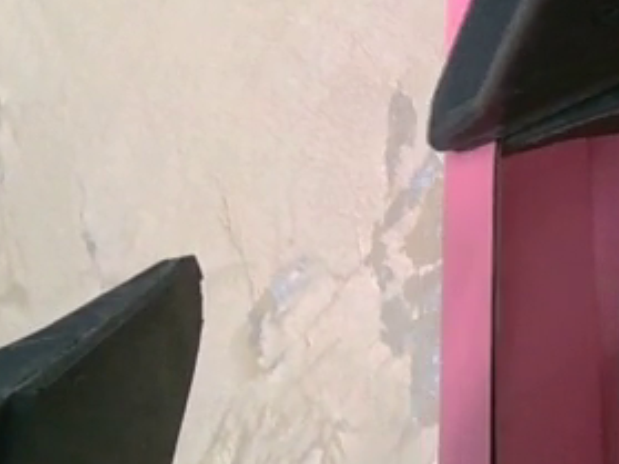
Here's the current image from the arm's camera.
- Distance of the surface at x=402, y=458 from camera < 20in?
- yes
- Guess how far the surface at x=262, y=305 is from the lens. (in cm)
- ~34.9cm
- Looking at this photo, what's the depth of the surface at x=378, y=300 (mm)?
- ~309mm
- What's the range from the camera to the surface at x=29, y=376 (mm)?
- ~101mm
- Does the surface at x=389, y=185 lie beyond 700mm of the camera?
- no
